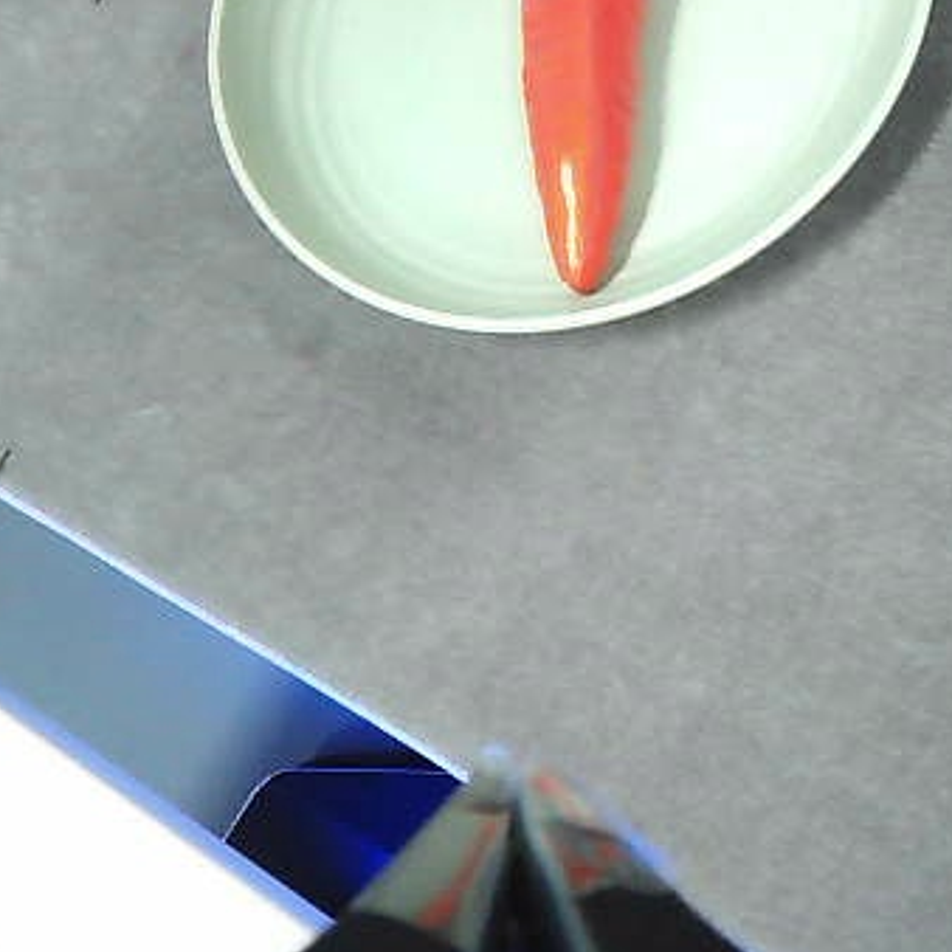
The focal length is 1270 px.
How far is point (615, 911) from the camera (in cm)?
9.7
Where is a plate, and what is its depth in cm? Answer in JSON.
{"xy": [387, 130], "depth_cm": 36.9}
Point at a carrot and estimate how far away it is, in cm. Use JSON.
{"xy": [581, 46], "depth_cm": 33.8}
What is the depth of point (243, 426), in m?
0.363
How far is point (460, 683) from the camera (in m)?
0.328
